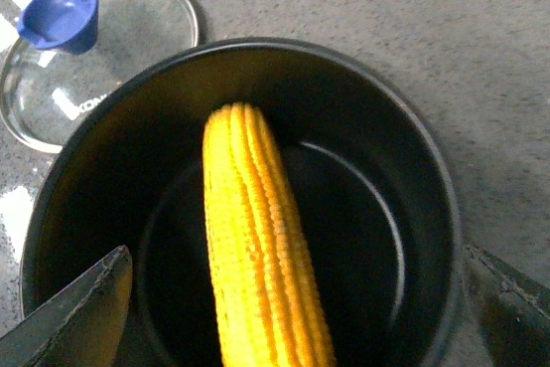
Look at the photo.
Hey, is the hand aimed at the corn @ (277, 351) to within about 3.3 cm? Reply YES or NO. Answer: NO
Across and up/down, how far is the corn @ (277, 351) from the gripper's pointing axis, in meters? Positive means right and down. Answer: -0.001, 0.076
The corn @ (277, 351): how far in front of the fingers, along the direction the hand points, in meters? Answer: 0.026
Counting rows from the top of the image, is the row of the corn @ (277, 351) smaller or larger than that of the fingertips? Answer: larger
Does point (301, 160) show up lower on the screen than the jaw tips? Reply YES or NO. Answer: NO
